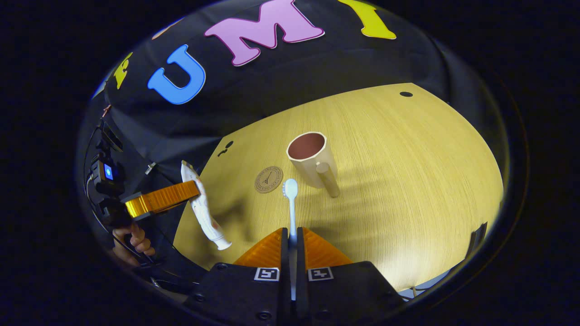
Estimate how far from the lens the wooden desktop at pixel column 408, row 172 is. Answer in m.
about 0.209 m
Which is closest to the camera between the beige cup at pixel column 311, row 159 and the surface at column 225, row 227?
the beige cup at pixel column 311, row 159
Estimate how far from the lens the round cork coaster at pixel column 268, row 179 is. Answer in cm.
about 38.7 cm
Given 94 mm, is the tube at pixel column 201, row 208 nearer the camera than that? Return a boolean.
false
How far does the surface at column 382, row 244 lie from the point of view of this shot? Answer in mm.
about 160 mm
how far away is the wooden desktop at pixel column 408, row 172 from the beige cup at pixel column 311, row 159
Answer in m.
about 0.191 m
